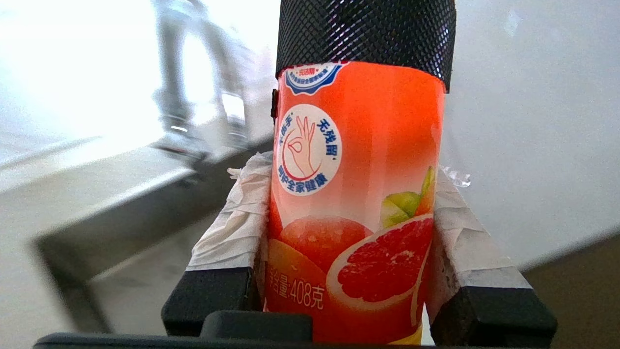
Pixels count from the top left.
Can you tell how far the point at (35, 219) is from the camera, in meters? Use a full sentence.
Relative to the camera, the point at (35, 219) sits at a depth of 0.483 metres.
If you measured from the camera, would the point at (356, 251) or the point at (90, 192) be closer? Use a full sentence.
Out of the point at (356, 251) and the point at (90, 192), closest to the camera is the point at (356, 251).
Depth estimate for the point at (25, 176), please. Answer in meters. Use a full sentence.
The camera is separated from the point at (25, 176) by 0.500 metres.
